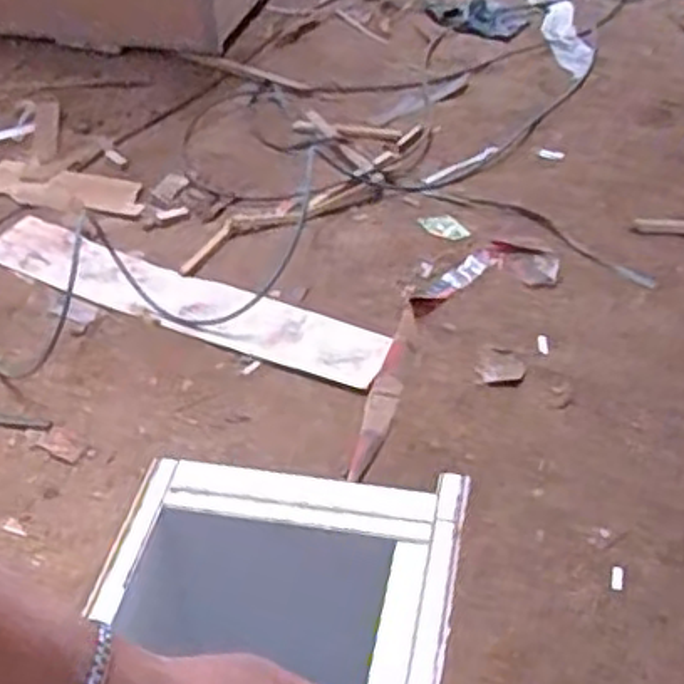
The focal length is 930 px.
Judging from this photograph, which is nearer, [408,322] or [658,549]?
[658,549]

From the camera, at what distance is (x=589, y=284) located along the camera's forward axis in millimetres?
1781

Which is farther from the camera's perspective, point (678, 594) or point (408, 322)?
point (408, 322)

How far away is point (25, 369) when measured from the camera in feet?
5.458

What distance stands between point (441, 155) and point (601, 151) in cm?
38.4

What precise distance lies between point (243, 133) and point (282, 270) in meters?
0.572

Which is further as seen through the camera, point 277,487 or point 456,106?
point 456,106

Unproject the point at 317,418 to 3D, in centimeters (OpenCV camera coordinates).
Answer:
(-3.9, 12.3, 149.5)

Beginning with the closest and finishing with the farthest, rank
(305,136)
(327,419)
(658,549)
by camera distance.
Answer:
(658,549) → (327,419) → (305,136)

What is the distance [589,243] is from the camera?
6.490ft

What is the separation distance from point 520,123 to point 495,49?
441 millimetres

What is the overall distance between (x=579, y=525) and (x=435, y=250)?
2.539ft

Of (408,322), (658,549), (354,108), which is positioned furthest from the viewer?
(354,108)

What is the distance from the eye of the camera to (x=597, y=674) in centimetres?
112.6

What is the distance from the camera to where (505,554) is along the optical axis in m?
1.283

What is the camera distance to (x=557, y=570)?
1259mm

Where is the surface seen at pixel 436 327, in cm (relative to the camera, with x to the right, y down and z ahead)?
(17.0, -2.5, 167.1)

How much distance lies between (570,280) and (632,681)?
0.877 metres

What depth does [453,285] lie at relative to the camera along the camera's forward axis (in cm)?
179.6

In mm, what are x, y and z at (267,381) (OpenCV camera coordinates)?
(-127, 68, 1598)

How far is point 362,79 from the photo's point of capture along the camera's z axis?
2.663 meters

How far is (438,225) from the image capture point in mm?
2000

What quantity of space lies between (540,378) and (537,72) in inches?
48.56
